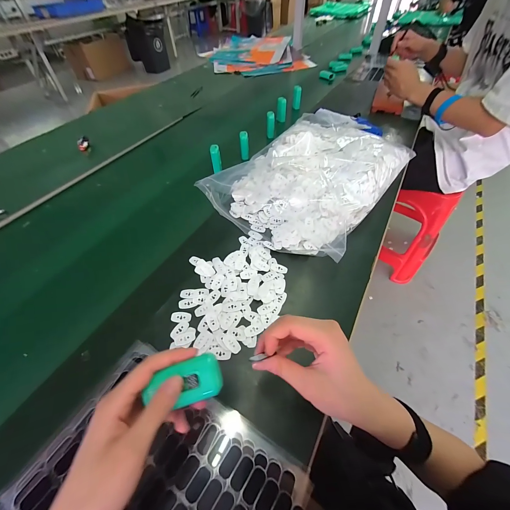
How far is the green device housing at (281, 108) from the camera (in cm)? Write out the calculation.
Edge pixels: (282, 96), (280, 122)
Actual size ≈ 8.8 cm
Size in the image = √((282 − 280)² + (122 − 96)²) = 26 px
Focal length ≈ 230 px
Depth = focal length × actual size ÷ size in the image = 230 × 8.8 ÷ 26 = 77.8 cm
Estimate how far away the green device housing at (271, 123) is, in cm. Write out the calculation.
Edge pixels: (270, 111), (270, 139)
Actual size ≈ 8.8 cm
Size in the image = 139 − 111 = 28 px
Depth = focal length × actual size ÷ size in the image = 230 × 8.8 ÷ 28 = 72.3 cm
